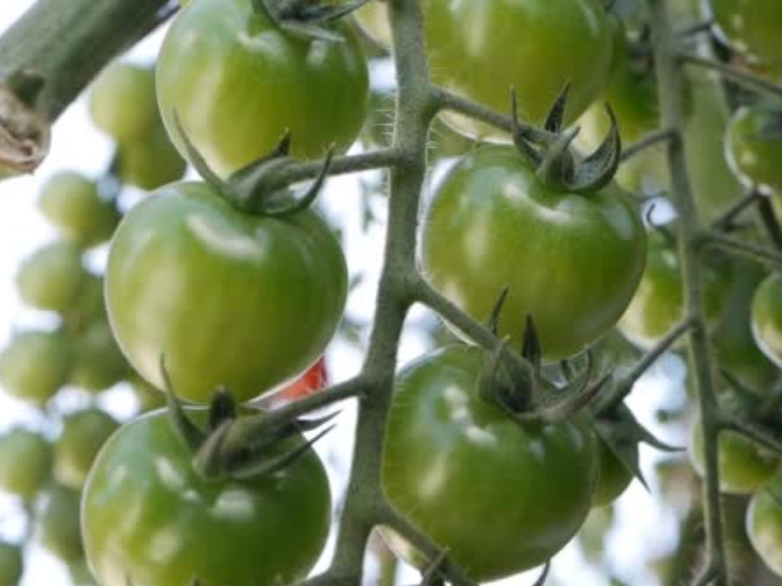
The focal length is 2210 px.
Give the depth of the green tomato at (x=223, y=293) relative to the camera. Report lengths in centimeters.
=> 30.6cm.
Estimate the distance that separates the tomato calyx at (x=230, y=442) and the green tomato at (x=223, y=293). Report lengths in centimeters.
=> 2.4cm.
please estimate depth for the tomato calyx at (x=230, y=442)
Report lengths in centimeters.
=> 29.2cm.
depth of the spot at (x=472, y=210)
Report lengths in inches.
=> 13.1in.
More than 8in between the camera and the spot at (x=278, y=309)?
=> Yes.
